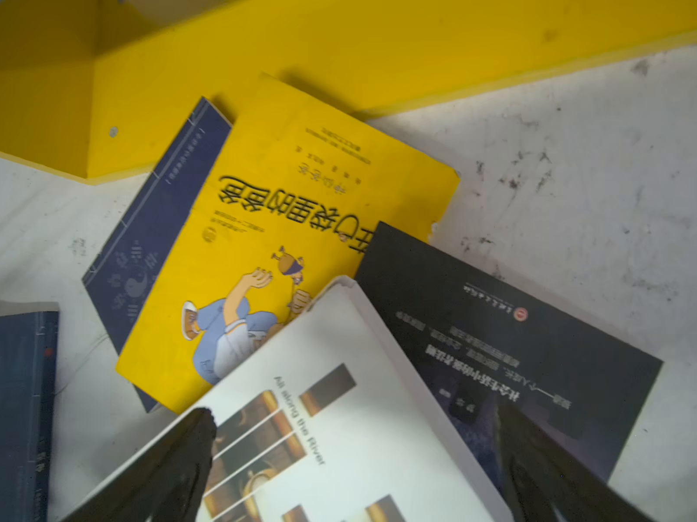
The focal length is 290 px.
Which would a lidar pulse from the camera bounce back from sooner: the yellow book located at (289, 216) or the large white book located at (343, 407)?
Answer:
The large white book
Using a camera frame where z increases straight out from the lens, is the z value of the large white book located at (343, 407) larger than that of the yellow book located at (289, 216)?
Answer:
No
Reading the image line by line, starting at the top like a page of text, which of the yellow book located at (289, 216) or the large white book located at (343, 407) comes earlier?
Answer:
The yellow book
